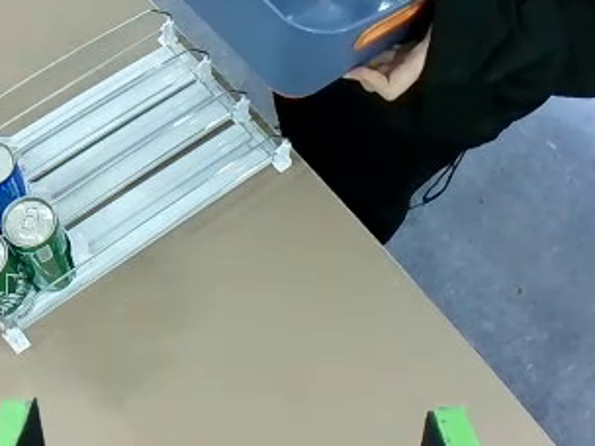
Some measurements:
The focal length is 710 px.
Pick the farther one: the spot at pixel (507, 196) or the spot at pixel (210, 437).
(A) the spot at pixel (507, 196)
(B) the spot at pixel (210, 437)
(A) the spot at pixel (507, 196)
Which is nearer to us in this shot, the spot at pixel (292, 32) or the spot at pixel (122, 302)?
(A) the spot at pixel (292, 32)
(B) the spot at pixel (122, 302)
(A) the spot at pixel (292, 32)
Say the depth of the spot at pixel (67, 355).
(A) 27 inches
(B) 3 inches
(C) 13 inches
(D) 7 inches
(A) 27 inches
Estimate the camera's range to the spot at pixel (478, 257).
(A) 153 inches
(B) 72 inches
(B) 72 inches
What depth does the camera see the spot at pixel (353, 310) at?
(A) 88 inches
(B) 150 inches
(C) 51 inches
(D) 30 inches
(D) 30 inches
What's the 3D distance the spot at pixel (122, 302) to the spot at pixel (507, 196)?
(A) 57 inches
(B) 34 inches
(A) 57 inches
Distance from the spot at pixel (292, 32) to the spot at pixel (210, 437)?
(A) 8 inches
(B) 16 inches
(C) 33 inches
(B) 16 inches
